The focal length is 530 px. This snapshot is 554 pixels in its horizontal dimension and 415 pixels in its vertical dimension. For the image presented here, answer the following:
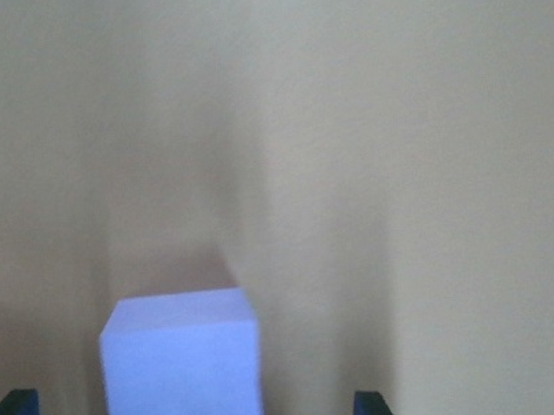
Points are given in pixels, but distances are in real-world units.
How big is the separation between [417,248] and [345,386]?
7.9 cm

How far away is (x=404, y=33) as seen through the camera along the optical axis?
0.266 m

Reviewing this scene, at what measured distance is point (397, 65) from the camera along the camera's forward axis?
0.875 feet

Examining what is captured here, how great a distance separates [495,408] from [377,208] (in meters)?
0.126

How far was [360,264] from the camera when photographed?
0.271 meters

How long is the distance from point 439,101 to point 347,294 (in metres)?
0.106

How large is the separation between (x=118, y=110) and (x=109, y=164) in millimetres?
26

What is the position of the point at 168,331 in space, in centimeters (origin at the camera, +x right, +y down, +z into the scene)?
(-4.0, 4.6, 19.3)

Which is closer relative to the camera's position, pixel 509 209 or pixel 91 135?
pixel 91 135

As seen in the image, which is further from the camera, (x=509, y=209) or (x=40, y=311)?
(x=509, y=209)

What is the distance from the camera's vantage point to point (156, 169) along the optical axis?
0.822 ft

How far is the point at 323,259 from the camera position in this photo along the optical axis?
0.877ft

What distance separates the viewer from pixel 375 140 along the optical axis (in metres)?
0.268

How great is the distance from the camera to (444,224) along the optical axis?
0.276m

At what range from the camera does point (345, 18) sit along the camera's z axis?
10.28 inches

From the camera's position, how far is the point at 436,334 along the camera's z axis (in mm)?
280

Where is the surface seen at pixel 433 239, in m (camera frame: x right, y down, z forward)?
(0.078, 0.016, 0.276)

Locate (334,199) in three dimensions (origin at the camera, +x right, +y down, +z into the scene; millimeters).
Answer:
(28, -4, 266)

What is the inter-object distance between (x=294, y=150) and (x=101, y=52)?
10.2cm

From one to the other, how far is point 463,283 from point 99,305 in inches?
7.23
